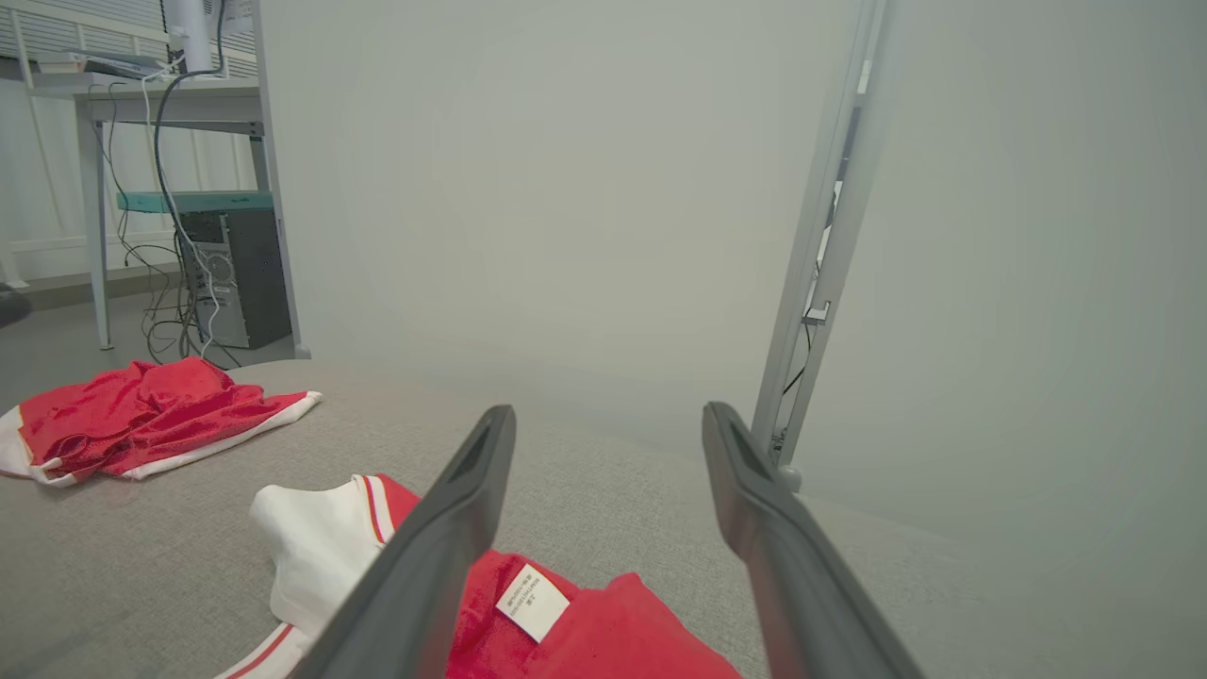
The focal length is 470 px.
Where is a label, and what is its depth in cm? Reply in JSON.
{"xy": [534, 604], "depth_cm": 22.1}
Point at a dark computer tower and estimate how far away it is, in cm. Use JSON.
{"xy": [232, 234], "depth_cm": 129.3}
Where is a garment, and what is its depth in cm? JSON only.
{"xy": [127, 425], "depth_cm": 35.1}
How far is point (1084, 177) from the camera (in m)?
0.469
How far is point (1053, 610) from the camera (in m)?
0.309
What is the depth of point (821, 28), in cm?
52.2
